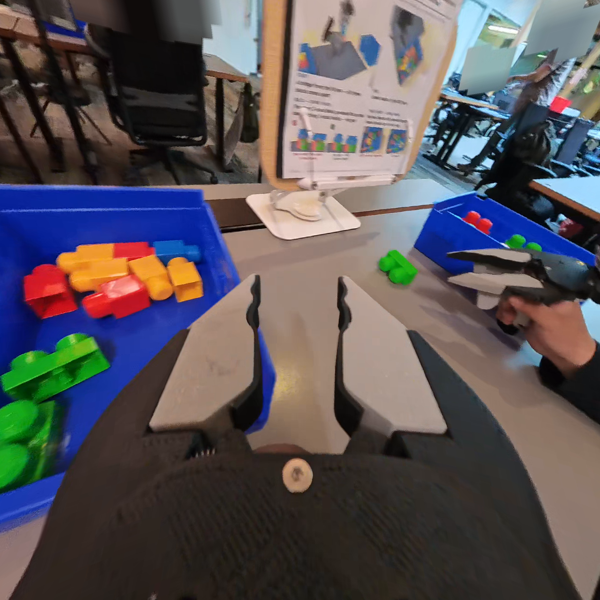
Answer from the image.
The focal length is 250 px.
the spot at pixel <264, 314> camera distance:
350 millimeters
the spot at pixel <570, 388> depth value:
351 millimeters
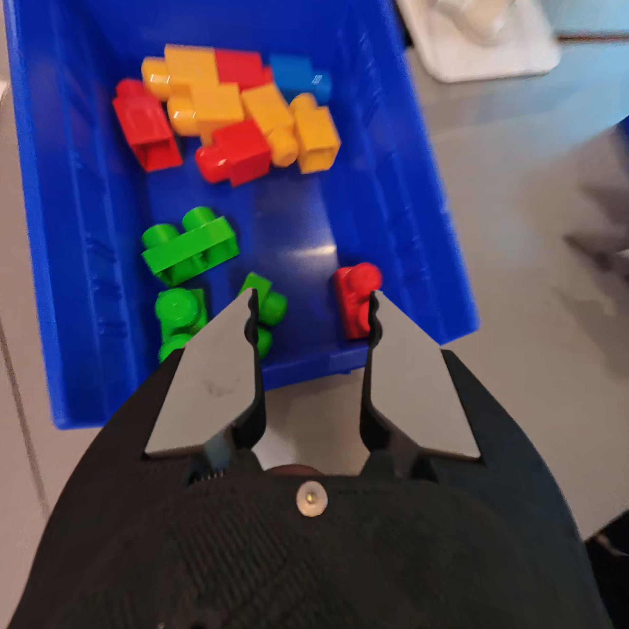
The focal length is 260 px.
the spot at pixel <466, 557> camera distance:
43 millimeters
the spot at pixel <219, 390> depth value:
76 millimeters
